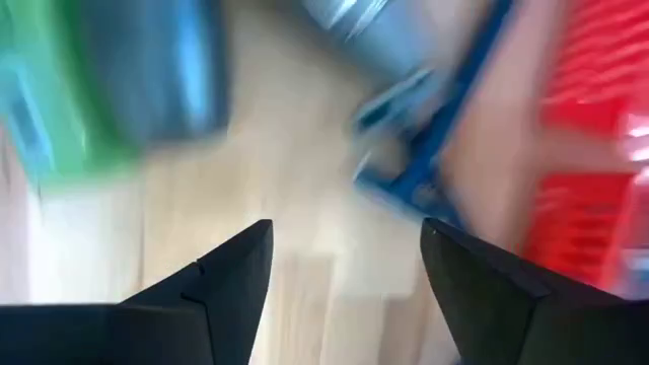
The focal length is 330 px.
Q1. gripper axis vs the blue razor seen at (436,132): inside 1 in?
A1. No

Q2. gripper axis vs the green bottle seen at (46,91): inside 2 in?
A2. No

Q3. If we only count the gripper's forward direction, how far is the green bottle seen at (46,91) from the fingertips?
A3. 0.5 in

